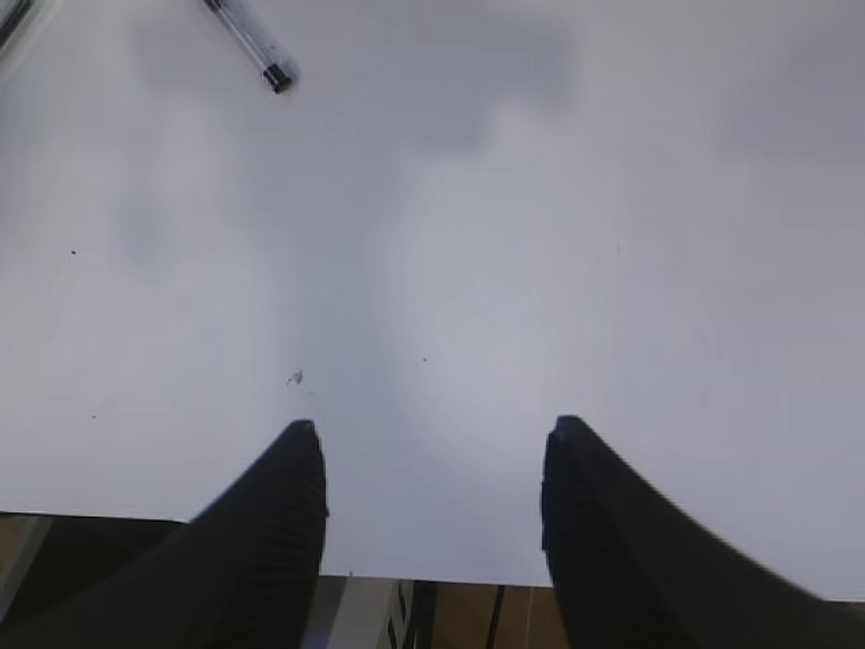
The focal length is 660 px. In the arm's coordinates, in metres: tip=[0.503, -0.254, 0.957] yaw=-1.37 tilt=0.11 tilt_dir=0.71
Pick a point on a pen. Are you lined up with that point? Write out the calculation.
Pen: at (275, 68)
Where the gripper would land: (442, 232)
Error right in the image ≈ -0.065 m
Error up in the image ≈ 0.064 m
Image right, in the arm's axes = (cos(yaw), sin(yaw)) = (cos(-1.37), sin(-1.37)) = (0.199, -0.980)
Image up, in the arm's axes = (-sin(yaw), cos(yaw)) = (0.980, 0.199)
Move = error right · image right + error up · image up = -0.065 · (0.199, -0.980) + 0.064 · (0.980, 0.199) = (0.050, 0.076) m
Target = tip + move = (0.503, -0.254) + (0.050, 0.076) = (0.553, -0.178) m
Distance to move = √(0.050² + 0.076²) = 0.091 m
Lined up (within 0.02 m)? 0.091 ≥ 0.02, so no
